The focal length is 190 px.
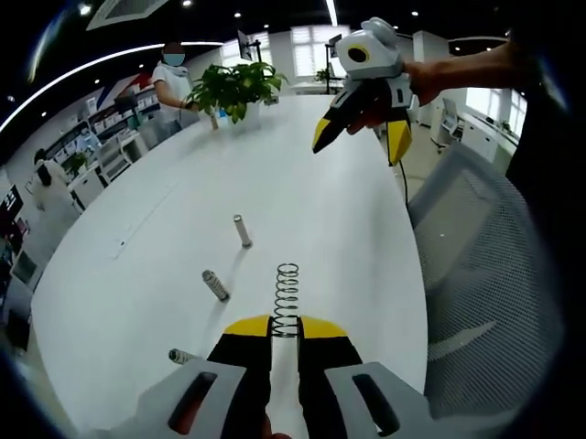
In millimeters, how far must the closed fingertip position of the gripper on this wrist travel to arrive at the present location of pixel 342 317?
111

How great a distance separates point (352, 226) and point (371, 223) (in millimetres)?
35

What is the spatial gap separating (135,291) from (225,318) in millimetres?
185

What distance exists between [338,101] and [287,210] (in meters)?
0.199

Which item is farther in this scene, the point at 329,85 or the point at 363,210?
the point at 329,85

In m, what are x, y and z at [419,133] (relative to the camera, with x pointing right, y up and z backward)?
(2.583, 1.864, -2.841)

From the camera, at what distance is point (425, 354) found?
5.71 inches

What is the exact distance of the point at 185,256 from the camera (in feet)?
0.934

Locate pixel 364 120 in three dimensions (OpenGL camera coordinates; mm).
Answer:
(104, 148, -220)

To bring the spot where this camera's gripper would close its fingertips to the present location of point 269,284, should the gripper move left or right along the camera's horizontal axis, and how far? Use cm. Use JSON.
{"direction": "left", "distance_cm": 2.8}

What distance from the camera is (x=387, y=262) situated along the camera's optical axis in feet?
0.797

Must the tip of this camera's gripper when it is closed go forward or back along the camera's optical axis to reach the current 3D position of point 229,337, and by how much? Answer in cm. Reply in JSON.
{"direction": "back", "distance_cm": 4.0}

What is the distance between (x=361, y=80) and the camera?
186 mm

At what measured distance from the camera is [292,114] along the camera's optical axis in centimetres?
87.5

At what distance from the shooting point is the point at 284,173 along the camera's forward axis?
0.431 meters

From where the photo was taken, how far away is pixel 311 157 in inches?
18.82

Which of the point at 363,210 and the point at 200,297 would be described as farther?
the point at 363,210

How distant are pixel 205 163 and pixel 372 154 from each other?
19.56 inches

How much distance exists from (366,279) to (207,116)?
919 mm

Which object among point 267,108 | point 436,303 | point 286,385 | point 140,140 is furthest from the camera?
point 140,140

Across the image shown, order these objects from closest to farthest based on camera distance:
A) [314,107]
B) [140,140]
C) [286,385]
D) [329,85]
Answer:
[286,385] < [314,107] < [140,140] < [329,85]

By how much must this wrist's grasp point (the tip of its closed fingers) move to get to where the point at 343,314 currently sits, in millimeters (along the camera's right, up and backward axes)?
(60, -41, -86)

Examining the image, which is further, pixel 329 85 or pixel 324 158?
pixel 329 85

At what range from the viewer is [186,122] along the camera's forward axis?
45.02 inches

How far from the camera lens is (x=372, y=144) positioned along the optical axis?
526 millimetres

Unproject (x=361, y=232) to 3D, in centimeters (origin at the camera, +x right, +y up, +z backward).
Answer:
(11.2, -0.7, -28.6)

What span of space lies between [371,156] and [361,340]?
0.452 metres
